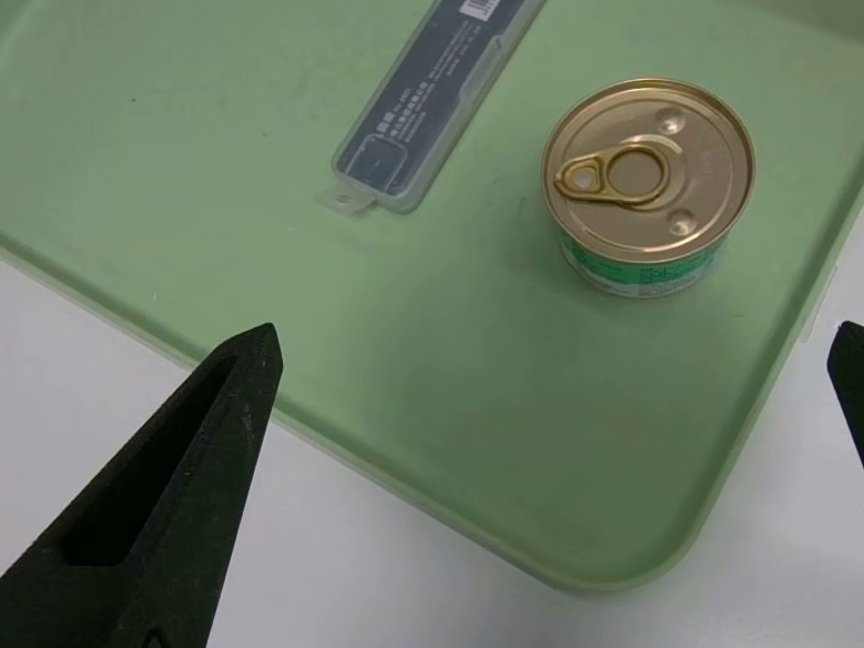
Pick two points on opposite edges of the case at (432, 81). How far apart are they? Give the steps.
True size ~ 3.5 cm
Edges: (400, 61), (476, 108)
Apparent size = sqrt((476 - 400)**2 + (108 - 61)**2) = 89 px
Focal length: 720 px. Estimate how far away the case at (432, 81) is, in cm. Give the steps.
Depth = focal length * true size / apparent size = 720 * 3.5 / 89 = 28.3 cm
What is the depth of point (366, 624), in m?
0.243
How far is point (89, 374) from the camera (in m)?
0.286
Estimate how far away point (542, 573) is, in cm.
23.3
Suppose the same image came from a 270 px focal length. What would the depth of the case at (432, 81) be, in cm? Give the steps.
Depth = focal length * true size / apparent size = 270 * 3.5 / 89 = 10.6 cm
